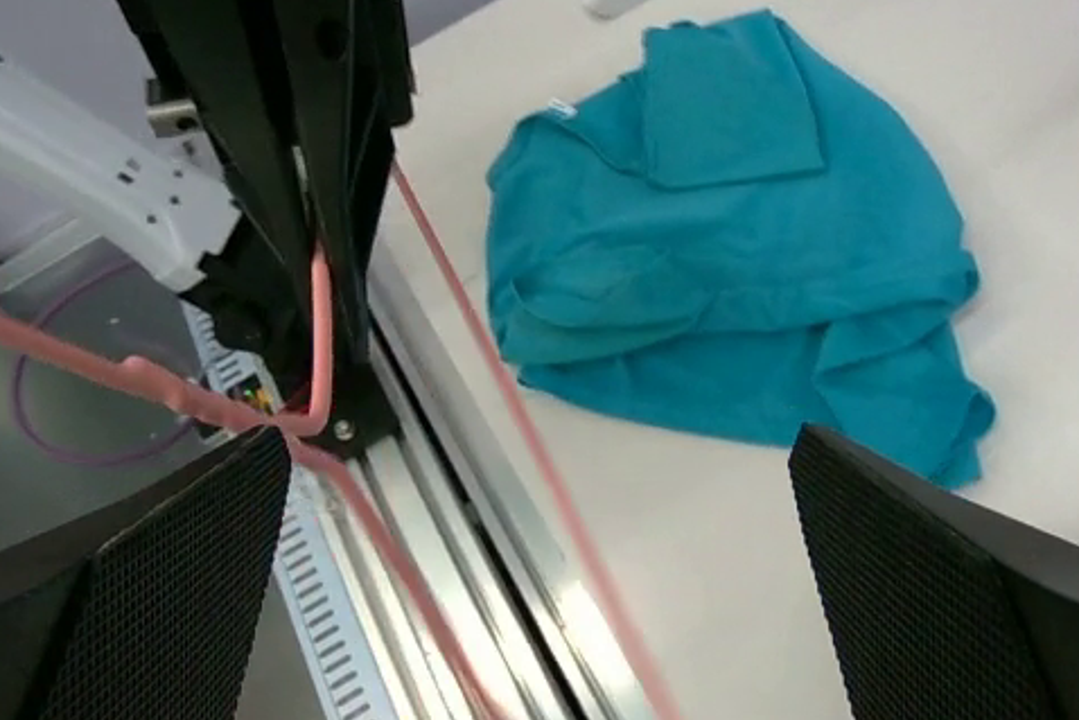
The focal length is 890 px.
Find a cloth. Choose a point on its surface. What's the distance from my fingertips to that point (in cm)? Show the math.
Where the fingertips would meet: at (533, 443), depth: about 14.9 cm
Cloth: at (727, 256), depth: about 62.2 cm
Forward = object depth - fingertip depth = 62.2 - 14.9 = 47.3 cm
Right of the fingertips: about 13.1 cm
Down from the fingertips: about -7.0 cm
Straight-line distance = sqrt(forward^2 + right^2 + down^2) = sqrt(47.3^2 + 13.1^2 + (-7.0)^2) = 49.6 cm
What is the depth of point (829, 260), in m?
0.586
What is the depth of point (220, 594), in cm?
11.8
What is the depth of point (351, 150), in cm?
24.3
